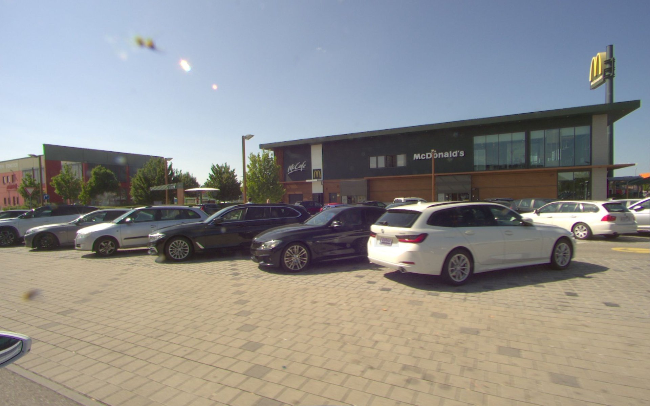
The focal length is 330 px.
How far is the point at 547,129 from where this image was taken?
109 feet

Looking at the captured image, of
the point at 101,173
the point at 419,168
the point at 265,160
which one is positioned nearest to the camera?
the point at 265,160

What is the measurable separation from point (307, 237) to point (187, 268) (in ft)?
10.1

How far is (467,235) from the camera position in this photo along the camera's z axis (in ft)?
19.5

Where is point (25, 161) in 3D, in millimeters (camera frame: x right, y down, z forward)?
(-67817, -10401, 75115)

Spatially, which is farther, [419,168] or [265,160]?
[419,168]

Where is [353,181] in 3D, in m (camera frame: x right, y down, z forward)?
(3.53, -3.27, 41.43)

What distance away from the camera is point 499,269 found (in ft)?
20.4

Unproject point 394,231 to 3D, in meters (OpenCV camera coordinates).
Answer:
(1.23, 0.38, 5.97)

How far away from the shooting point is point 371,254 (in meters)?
6.60

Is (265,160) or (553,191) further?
(553,191)

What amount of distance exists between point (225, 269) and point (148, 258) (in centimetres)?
315

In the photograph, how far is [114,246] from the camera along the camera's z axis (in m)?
10.3

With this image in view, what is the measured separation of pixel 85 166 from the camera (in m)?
64.2

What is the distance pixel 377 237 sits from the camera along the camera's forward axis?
21.5 feet

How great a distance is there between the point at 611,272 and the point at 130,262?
11394 mm

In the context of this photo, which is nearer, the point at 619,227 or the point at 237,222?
the point at 237,222

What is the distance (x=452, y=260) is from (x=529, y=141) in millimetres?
34471

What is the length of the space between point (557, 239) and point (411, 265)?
3.48 metres

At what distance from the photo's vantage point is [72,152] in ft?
204

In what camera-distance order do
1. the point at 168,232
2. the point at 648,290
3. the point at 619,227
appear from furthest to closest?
the point at 619,227 → the point at 168,232 → the point at 648,290

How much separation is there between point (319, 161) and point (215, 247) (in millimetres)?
36323

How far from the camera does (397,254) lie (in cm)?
590
